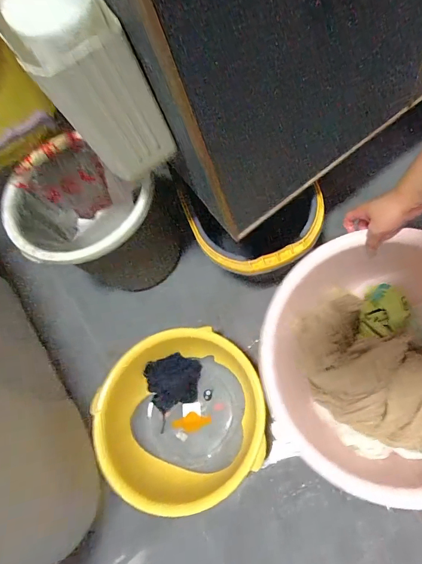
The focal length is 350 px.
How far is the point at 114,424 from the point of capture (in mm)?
685

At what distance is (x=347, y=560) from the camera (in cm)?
56.6

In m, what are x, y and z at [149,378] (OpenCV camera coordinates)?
(-0.115, 0.191, 0.739)

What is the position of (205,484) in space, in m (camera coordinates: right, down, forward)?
(-0.002, 0.348, 0.628)

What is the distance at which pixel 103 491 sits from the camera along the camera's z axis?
738 mm

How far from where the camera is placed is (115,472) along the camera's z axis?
631 millimetres

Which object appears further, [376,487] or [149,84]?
[376,487]

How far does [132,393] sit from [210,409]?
0.508 ft

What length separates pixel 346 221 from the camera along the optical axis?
0.547 m

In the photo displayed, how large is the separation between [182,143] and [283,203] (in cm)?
18.5

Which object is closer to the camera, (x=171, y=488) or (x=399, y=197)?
(x=399, y=197)

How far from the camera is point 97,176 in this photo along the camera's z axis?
2.526ft

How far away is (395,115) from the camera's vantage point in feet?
1.824

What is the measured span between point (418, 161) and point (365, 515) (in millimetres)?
589

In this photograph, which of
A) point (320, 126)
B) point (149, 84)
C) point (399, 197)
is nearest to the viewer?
point (149, 84)

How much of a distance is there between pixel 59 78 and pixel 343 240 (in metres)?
0.424

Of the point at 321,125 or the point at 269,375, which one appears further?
the point at 269,375

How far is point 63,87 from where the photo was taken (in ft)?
1.100

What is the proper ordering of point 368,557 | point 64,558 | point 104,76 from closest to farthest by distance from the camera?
point 104,76 → point 368,557 → point 64,558

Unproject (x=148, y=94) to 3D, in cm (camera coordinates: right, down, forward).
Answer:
(-6.2, -19.9, 38.3)

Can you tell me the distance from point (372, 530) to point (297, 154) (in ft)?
2.083

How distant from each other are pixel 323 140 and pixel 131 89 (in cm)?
28.8

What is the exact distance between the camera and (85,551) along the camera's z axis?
0.687 metres
